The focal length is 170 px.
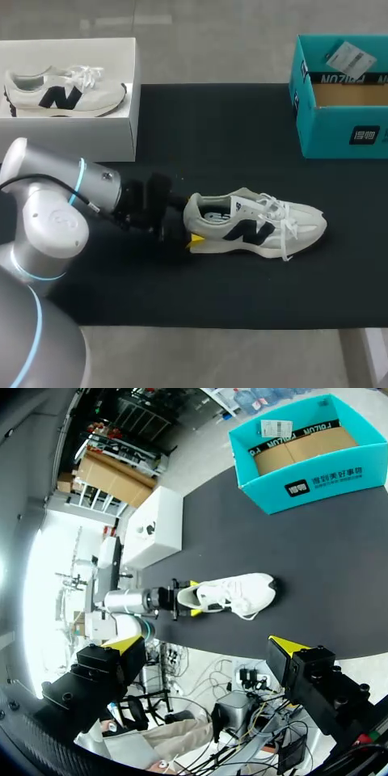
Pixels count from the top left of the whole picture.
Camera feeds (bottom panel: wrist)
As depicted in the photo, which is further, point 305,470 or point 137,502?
point 137,502

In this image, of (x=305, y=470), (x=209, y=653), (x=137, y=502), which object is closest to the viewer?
(x=305, y=470)

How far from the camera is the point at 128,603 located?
584 mm

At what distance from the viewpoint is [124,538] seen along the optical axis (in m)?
4.107

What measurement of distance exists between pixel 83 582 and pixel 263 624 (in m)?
1.804

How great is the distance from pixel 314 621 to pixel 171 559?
63.4cm

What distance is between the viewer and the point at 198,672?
5.224 feet

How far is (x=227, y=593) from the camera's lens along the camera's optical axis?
1.414ft

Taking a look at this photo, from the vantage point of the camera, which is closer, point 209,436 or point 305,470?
point 305,470

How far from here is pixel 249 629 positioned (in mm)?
456

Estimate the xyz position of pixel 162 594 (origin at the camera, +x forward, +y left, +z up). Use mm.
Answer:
(546, 103, -40)

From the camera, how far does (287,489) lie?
0.319 metres

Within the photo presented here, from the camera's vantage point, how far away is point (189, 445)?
2492 mm

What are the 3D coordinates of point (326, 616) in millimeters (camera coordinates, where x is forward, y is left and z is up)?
(301, -304, -82)

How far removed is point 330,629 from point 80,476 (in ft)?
14.321

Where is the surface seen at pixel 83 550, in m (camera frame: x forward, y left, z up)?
(4.171, 3.223, 0.897)

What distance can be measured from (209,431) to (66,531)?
4.485 metres

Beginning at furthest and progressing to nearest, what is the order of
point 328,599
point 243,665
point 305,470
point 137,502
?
point 137,502 → point 243,665 → point 328,599 → point 305,470

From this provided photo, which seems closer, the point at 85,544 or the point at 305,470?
the point at 305,470

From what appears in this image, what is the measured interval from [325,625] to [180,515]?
2.395ft

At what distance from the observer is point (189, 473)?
2293 mm

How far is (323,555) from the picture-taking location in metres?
0.321

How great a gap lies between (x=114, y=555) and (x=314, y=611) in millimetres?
1857
